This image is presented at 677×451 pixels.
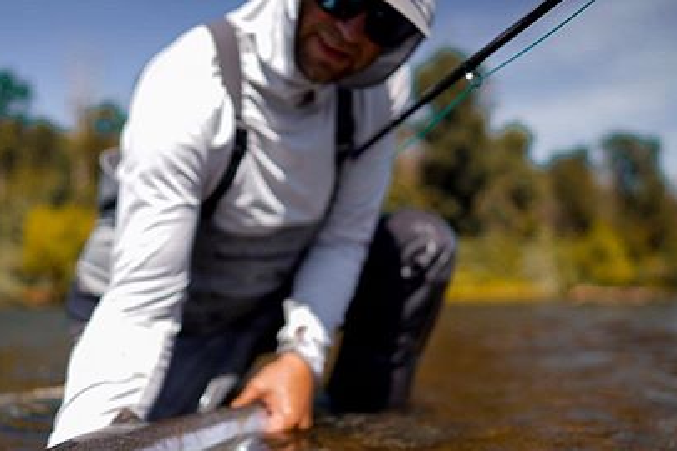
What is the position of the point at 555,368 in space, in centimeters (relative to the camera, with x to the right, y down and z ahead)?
(152, 101, 495)

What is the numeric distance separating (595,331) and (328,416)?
654 cm

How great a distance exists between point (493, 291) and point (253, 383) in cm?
2522

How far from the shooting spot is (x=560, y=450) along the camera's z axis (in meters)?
2.37

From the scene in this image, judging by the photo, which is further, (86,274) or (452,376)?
(452,376)

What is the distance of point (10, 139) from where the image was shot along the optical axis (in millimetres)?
49431

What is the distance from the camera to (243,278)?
3296 millimetres

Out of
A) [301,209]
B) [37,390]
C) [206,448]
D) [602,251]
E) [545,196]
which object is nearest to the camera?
[206,448]

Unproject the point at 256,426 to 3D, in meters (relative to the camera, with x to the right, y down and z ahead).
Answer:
(-0.32, 0.78, 2.63)

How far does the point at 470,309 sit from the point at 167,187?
15.3 metres

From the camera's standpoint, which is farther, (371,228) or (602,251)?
(602,251)

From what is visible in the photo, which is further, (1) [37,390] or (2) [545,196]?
(2) [545,196]

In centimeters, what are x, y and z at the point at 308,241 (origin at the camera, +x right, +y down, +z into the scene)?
(-15, 8, 345)

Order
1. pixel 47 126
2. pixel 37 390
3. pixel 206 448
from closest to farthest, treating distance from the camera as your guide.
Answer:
pixel 206 448, pixel 37 390, pixel 47 126

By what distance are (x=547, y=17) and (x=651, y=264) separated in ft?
120

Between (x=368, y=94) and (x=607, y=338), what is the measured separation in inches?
219

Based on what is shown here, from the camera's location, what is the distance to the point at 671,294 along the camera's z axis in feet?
94.0

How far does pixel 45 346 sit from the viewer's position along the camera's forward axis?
7855 millimetres

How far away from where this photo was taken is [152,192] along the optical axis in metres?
2.49

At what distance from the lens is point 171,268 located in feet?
8.07

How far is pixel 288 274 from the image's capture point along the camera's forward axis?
3.56m

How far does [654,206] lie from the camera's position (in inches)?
1617

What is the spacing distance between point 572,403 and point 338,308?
1.24m
